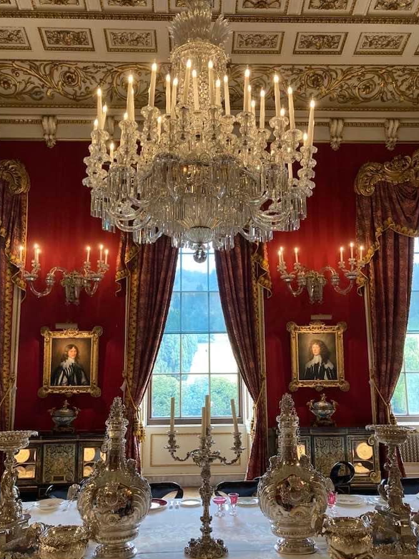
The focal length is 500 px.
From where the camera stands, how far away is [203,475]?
2344 mm

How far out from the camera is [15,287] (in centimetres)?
659

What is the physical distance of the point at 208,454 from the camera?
7.69 feet

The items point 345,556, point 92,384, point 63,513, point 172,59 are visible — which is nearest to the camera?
point 345,556

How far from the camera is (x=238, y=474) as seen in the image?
667 cm

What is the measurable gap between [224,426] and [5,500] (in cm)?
480

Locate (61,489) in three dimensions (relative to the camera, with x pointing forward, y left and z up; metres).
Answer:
(3.85, 1.15, -1.63)

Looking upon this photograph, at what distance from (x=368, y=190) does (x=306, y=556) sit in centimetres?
568

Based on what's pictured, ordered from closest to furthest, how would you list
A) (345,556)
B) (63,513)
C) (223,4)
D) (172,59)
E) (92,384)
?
(345,556) → (63,513) → (172,59) → (223,4) → (92,384)

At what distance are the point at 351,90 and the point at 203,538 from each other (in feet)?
20.1

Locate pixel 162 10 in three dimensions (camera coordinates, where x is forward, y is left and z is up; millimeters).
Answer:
(5431, 507, 2904)

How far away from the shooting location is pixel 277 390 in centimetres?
659

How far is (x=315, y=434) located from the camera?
614 cm

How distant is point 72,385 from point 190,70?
14.2 ft

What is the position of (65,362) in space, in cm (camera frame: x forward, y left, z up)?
(643, 186, -107)

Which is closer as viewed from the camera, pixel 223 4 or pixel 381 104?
pixel 223 4

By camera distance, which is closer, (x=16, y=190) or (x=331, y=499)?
(x=331, y=499)

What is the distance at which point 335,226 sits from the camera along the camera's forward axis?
276 inches

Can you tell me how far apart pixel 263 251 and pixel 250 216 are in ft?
9.49

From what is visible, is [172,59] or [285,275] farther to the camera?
[285,275]

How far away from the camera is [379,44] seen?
19.9 ft

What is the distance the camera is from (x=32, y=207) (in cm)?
683

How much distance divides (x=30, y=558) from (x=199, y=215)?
2.43 meters
